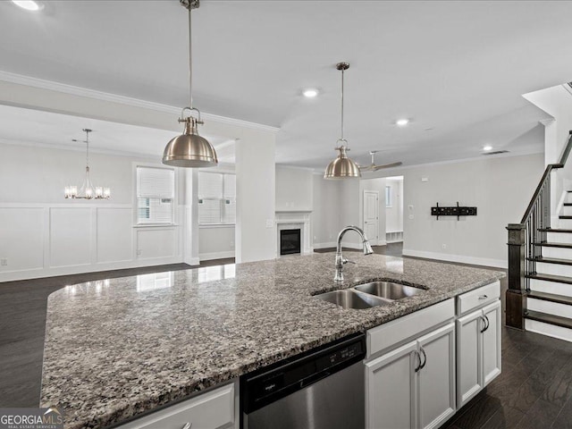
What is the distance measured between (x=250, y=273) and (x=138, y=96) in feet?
8.14

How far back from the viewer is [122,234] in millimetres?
7008

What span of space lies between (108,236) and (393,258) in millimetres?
6315

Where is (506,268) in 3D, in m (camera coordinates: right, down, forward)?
(4.82, 1.18, 6.68)

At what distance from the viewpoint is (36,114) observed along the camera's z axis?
168 inches

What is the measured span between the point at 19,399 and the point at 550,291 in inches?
212

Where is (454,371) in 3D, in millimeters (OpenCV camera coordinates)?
(1048, 976, 1899)

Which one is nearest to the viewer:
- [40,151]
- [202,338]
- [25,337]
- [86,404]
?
[86,404]

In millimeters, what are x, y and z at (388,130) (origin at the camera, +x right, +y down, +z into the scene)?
(1653, -1364, 4934)

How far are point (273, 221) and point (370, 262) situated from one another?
2146 millimetres

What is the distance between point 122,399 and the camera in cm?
80

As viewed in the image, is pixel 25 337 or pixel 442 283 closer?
pixel 442 283

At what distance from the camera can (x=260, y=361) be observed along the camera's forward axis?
1028mm

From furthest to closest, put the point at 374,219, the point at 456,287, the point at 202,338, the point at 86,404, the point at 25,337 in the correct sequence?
the point at 374,219 → the point at 25,337 → the point at 456,287 → the point at 202,338 → the point at 86,404

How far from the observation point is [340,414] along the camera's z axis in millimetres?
1316

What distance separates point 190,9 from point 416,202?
7.96 metres

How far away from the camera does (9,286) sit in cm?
546

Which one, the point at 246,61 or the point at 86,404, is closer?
the point at 86,404

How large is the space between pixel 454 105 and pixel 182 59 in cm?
316

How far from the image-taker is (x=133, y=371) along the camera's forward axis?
0.94 m

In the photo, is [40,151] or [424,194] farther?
[424,194]

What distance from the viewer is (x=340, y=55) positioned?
2.54m

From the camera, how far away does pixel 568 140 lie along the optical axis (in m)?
4.54
